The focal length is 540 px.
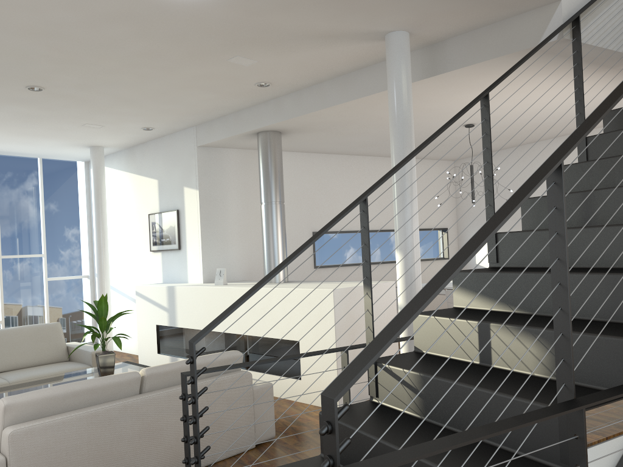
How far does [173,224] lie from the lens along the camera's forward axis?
18.4 ft

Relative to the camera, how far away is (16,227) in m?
6.39

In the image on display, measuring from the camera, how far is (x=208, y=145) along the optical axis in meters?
5.28

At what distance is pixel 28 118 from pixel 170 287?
1.94m

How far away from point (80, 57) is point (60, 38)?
302 millimetres

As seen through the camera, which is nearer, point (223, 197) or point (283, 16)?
point (283, 16)

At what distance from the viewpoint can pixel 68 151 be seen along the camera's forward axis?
6.25 m

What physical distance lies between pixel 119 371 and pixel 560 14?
12.2 ft

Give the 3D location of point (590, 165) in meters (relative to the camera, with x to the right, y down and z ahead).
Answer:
(1.36, -0.40, 2.64)

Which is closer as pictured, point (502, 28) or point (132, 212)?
point (502, 28)

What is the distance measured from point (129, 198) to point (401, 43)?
4.11 meters

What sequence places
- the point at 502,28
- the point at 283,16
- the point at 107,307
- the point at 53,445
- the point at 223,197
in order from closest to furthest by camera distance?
the point at 53,445 < the point at 283,16 < the point at 502,28 < the point at 107,307 < the point at 223,197

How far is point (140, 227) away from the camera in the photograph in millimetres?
6119

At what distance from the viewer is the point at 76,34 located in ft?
9.98

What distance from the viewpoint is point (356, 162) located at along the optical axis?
6292mm

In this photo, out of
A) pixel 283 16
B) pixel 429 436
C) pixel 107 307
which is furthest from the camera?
pixel 107 307

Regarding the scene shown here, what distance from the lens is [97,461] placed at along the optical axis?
2.45 metres

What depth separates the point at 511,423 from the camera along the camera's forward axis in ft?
4.02

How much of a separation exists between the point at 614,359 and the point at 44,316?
652 centimetres

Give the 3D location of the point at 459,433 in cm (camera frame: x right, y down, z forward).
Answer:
(32, 41, 118)

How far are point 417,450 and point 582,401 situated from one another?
1.79ft

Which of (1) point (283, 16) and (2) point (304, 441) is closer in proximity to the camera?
(1) point (283, 16)

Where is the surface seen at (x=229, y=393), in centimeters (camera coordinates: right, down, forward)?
(-46, 81, 298)
